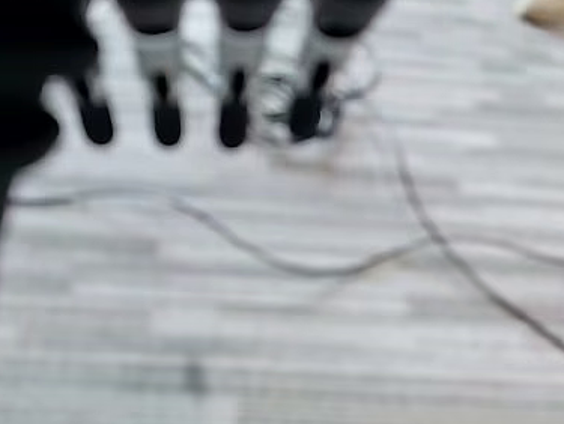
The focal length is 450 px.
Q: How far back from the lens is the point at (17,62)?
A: 0.070 m.
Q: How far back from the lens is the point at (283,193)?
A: 0.534 m.
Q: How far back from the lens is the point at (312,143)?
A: 0.597 m.
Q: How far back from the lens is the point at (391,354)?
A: 0.432 m.
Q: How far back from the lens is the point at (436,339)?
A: 0.450 m.
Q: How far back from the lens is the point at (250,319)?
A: 0.428 m.
